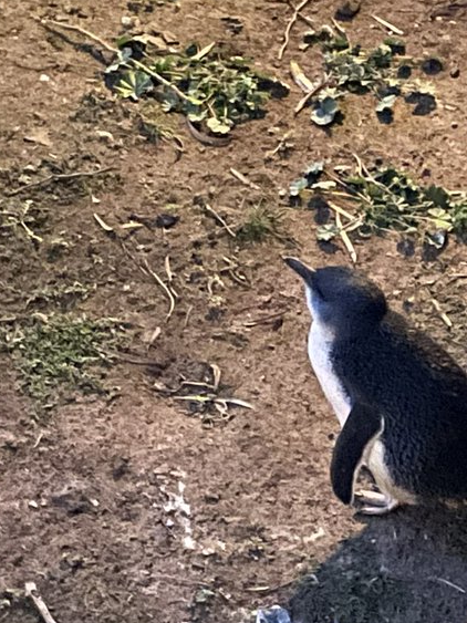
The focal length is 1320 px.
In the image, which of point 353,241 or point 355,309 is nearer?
point 355,309

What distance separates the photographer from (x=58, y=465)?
383 cm

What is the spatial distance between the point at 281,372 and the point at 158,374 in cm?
37

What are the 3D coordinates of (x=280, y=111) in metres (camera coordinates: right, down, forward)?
(0.17, -0.71, 4.71)

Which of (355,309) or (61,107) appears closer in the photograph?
(355,309)

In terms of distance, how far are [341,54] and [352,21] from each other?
0.20 m

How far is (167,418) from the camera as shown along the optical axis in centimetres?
393

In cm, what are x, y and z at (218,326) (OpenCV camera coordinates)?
(-5, 5, 414)

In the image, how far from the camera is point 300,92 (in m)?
4.76

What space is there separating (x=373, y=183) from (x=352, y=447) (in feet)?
4.26

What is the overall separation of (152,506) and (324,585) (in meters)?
0.54

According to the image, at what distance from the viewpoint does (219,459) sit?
3.82m

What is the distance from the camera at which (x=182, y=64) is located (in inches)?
190

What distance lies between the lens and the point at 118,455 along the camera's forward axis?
3.84 meters

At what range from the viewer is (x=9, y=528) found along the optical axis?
3701mm

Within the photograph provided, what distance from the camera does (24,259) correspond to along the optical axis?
4.32m

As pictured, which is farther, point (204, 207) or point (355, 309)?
point (204, 207)

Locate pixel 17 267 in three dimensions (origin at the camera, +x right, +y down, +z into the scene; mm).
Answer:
(-693, -141, 4301)

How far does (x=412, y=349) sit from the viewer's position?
3.53 meters

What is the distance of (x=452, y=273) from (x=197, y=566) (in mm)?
1310

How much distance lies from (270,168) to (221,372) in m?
0.87
